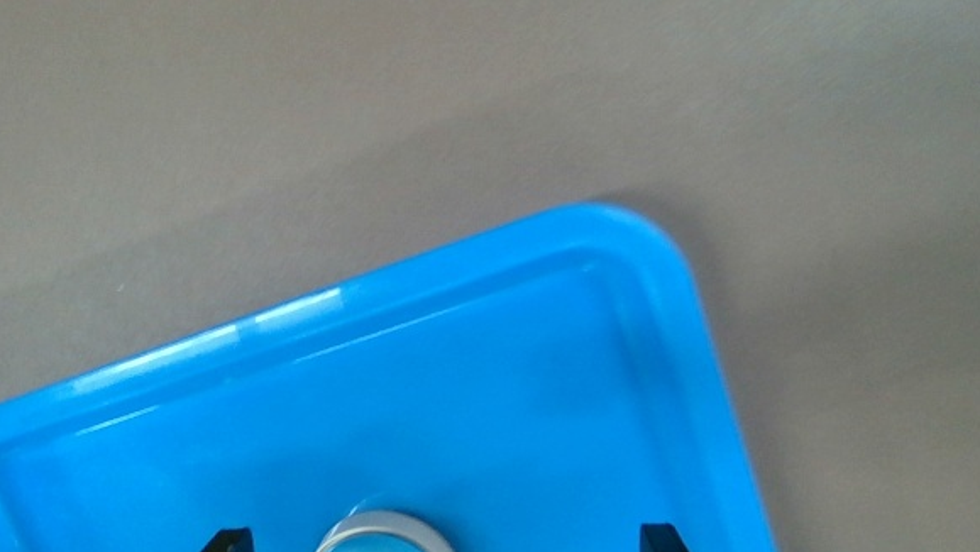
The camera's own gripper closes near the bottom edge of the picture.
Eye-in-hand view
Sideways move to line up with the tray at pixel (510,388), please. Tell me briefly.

Estimate: 0.019 metres to the right.

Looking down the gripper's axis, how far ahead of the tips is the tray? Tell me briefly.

0.090 metres more.

